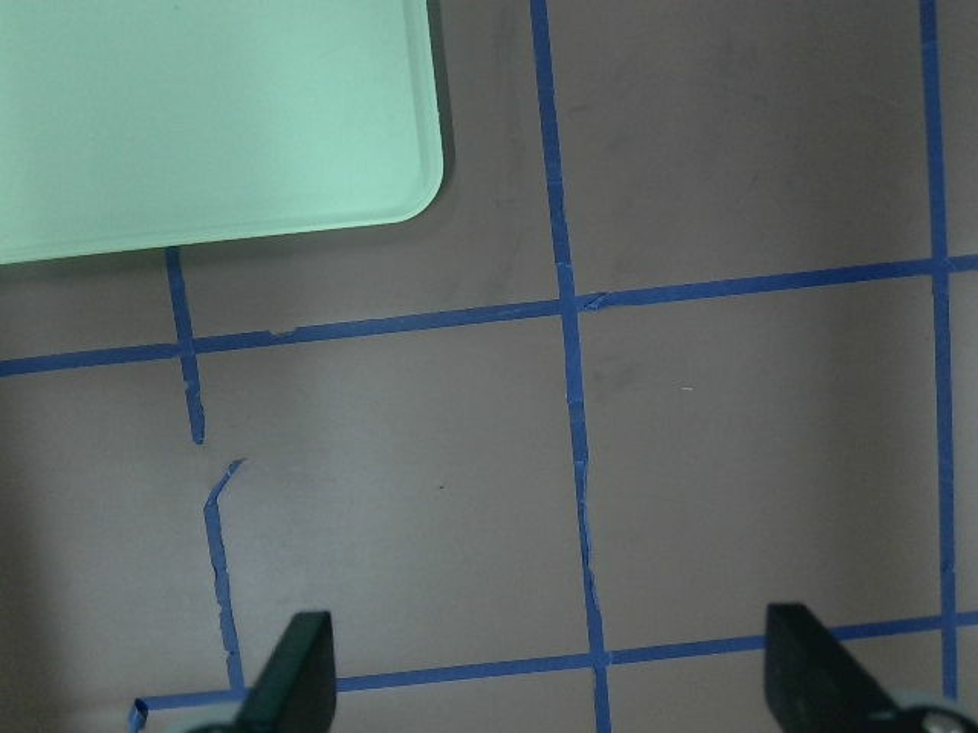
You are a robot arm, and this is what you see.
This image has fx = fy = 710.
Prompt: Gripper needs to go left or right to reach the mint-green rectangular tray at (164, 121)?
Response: left

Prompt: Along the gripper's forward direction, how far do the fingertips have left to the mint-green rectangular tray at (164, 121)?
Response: around 0.287 m

